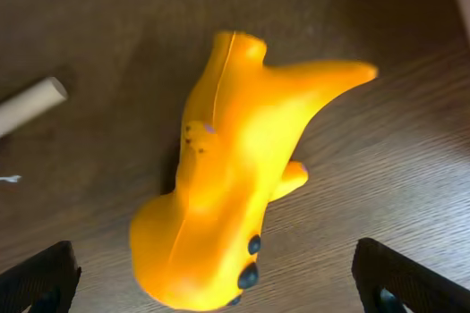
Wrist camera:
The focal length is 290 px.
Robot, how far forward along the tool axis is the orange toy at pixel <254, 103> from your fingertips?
About 5.1 cm.
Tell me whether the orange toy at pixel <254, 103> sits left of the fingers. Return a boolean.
False
